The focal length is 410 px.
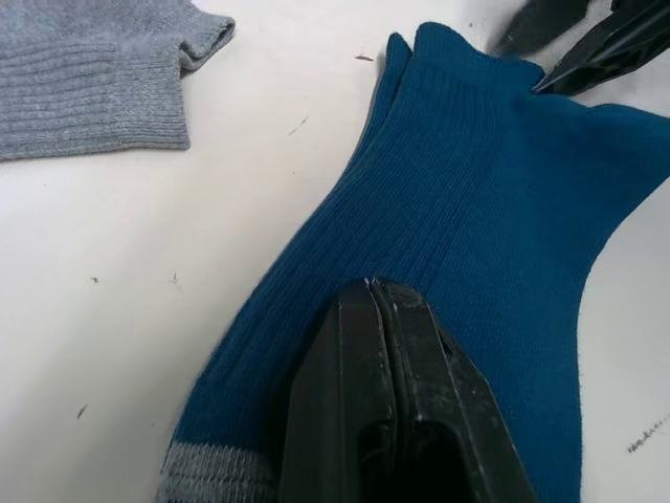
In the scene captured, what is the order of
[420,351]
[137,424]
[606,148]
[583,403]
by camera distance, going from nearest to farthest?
[420,351] → [137,424] → [583,403] → [606,148]

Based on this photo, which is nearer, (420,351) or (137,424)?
(420,351)

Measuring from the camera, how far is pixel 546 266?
118mm

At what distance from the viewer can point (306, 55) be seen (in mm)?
157

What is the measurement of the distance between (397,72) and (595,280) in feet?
0.318

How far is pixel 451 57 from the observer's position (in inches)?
6.13

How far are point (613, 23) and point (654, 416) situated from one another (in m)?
0.144

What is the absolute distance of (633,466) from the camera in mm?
105

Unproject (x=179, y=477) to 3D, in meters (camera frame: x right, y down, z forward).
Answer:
(-0.027, 0.039, 0.071)

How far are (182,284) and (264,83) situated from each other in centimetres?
8.1

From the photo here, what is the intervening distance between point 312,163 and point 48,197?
0.239 feet

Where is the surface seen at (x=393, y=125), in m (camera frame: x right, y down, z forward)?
(0.018, -0.040, 0.131)

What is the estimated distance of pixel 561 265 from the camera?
12.0 centimetres

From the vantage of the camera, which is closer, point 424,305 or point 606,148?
point 424,305

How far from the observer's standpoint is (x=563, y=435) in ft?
0.303

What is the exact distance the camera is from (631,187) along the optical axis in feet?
0.456

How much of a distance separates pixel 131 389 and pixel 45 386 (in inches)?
0.68

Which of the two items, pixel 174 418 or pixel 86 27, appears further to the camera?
pixel 86 27

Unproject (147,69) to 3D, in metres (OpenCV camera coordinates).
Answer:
(-0.056, -0.054, 0.121)

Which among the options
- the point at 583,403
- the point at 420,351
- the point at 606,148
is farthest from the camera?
the point at 606,148

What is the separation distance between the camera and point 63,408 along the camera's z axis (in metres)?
0.084

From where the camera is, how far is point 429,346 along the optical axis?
0.066 m

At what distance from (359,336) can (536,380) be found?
0.184 feet
